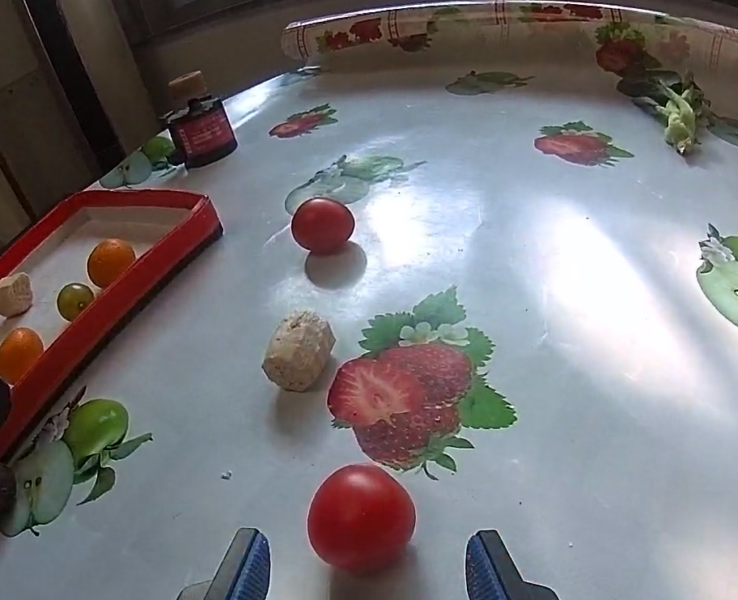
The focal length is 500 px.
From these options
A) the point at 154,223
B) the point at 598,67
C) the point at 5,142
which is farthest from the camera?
the point at 5,142

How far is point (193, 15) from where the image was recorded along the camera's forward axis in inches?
68.13

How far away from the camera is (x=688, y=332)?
19.2 cm

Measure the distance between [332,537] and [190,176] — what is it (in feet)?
1.323

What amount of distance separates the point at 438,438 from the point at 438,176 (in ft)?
0.684

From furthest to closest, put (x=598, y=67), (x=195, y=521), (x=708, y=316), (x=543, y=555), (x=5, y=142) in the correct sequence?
(x=5, y=142) > (x=598, y=67) > (x=708, y=316) > (x=195, y=521) > (x=543, y=555)

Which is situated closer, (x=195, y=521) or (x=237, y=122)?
(x=195, y=521)

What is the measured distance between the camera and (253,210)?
0.350m

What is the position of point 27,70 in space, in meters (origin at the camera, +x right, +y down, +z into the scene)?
(-1.380, -1.065, 1.576)

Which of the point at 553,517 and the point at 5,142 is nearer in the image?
the point at 553,517

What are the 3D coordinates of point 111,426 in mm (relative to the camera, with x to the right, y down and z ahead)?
(-126, 56, 214)

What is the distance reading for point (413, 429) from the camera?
0.593ft

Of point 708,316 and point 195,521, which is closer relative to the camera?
point 195,521

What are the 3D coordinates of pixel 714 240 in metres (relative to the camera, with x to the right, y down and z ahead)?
(0.197, -0.046, 0.238)

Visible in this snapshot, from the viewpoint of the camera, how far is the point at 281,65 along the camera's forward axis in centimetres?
166.5

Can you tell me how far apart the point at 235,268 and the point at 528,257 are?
16.7 centimetres

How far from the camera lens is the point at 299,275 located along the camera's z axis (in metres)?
0.273

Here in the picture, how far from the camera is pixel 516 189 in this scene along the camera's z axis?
0.304 m

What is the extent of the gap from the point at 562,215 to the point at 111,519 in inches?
10.96

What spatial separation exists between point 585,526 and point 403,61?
23.21 inches

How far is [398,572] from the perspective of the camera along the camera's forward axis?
0.454ft

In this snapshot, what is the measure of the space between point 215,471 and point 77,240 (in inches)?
12.50

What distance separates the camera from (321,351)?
0.671ft
